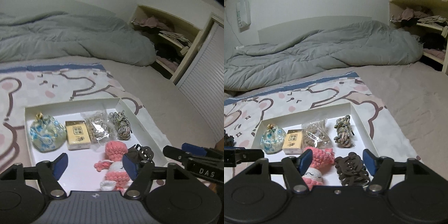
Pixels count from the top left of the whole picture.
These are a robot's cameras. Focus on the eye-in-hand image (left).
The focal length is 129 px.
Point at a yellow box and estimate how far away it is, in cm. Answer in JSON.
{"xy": [77, 137], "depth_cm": 30.6}
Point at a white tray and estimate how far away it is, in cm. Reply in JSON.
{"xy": [142, 127], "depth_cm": 38.4}
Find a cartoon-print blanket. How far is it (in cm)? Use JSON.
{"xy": [9, 91], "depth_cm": 35.9}
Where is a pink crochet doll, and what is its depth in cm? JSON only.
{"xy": [115, 164], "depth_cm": 27.1}
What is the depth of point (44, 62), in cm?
57.0
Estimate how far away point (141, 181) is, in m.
0.07
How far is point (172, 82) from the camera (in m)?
0.94
